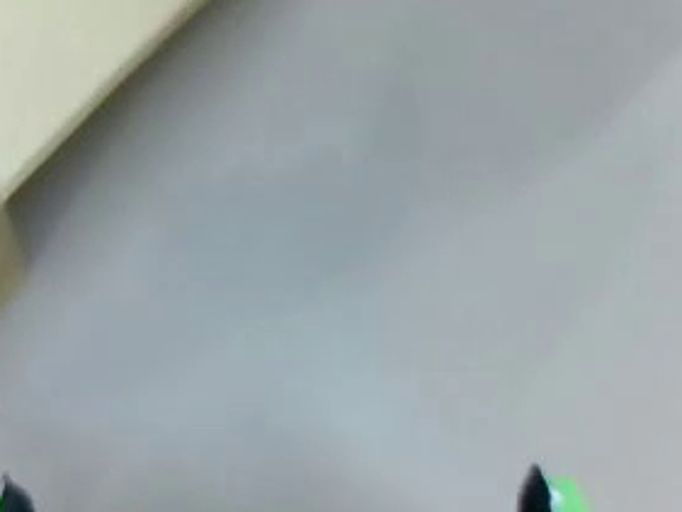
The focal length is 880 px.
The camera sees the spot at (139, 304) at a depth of 11.2 inches.
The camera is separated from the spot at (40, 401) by 10.7 inches.
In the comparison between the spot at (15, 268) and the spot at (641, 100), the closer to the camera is the spot at (15, 268).
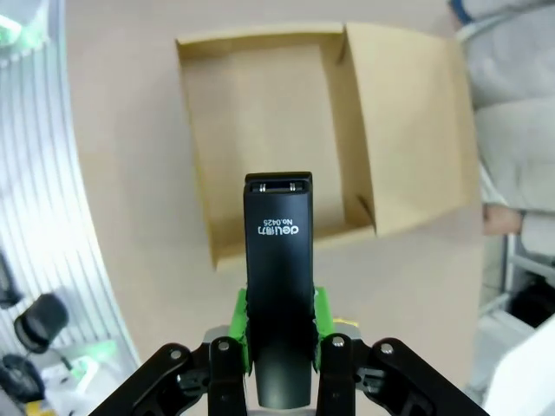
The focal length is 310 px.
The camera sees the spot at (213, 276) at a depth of 15.9 inches.
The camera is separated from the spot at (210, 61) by 14.1 inches.
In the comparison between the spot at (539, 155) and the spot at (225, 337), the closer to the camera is the spot at (225, 337).
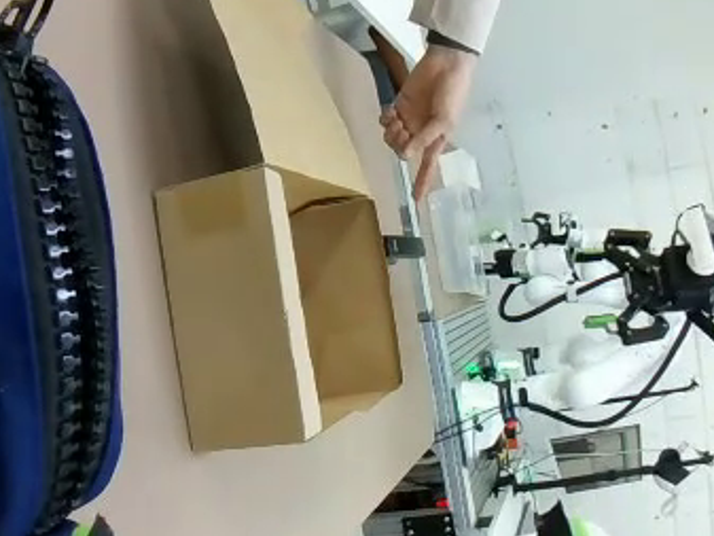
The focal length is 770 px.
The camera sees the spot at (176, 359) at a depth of 19.9 inches.
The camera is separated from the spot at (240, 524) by 21.6 inches.
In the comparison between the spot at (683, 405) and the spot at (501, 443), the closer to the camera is the spot at (501, 443).
